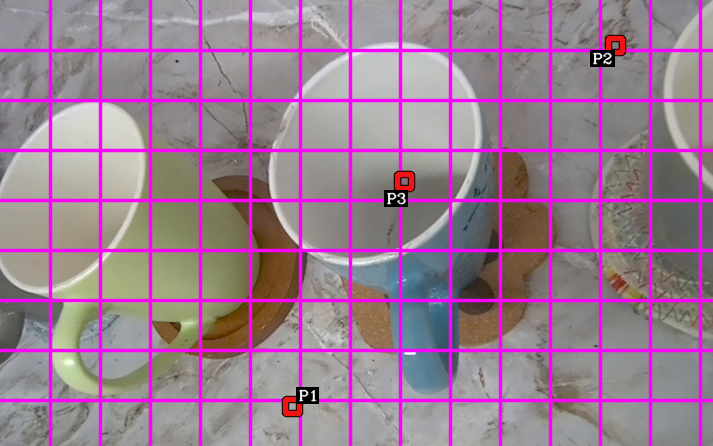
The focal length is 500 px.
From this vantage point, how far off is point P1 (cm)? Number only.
27.8
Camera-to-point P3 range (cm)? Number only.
26.0
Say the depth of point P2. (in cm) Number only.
28.1
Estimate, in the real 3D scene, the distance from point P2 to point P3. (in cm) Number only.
14.5
